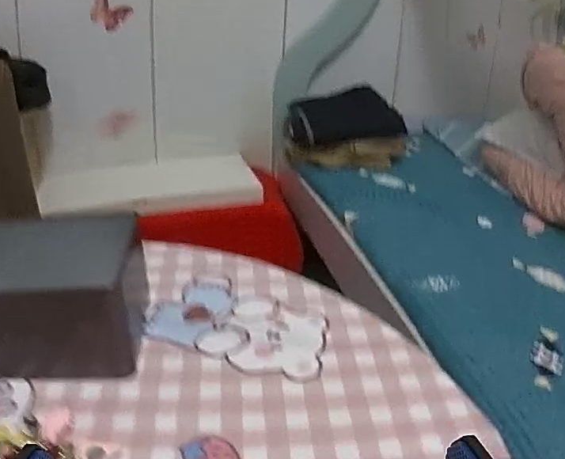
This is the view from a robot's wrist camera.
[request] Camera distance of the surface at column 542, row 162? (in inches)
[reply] 48.7 in
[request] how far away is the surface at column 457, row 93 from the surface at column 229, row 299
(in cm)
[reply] 159.0 cm
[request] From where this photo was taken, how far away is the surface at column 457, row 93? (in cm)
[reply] 167.5 cm
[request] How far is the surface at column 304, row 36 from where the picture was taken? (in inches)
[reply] 57.7 in
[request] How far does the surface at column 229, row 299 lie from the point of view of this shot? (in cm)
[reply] 35.2 cm
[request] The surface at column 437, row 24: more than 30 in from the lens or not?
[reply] Yep
